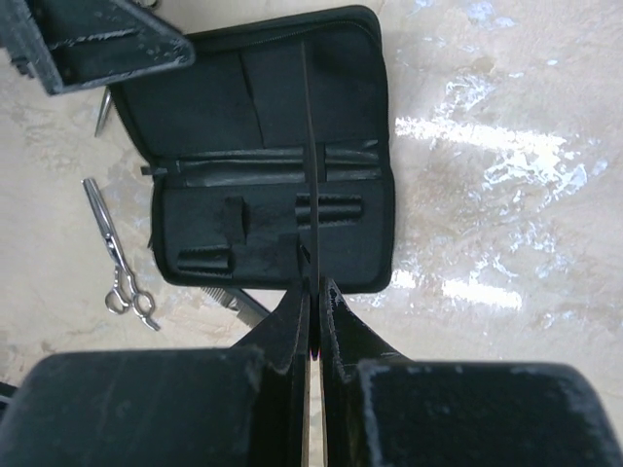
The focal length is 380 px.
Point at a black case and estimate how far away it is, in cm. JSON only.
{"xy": [217, 126], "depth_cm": 32.3}
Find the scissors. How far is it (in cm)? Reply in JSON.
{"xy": [118, 301], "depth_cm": 40.5}
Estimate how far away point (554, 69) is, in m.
0.259
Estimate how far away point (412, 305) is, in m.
0.321
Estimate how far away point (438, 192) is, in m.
0.296
